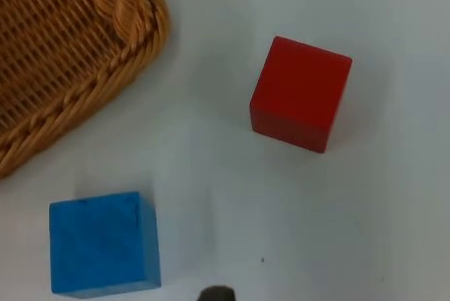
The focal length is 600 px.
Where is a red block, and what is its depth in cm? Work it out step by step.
Position in the image: (300, 93)
Edge pixels: (282, 142), (312, 47)
Apparent size = √((312 - 282)² + (142 - 47)²) = 100 px
Actual size ≈ 6.4 cm
Distance = focal length × actual size / apparent size = 600 × 6.4 / 100 = 38.4 cm
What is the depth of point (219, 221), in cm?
38.1
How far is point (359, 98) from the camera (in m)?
0.404
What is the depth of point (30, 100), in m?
0.390
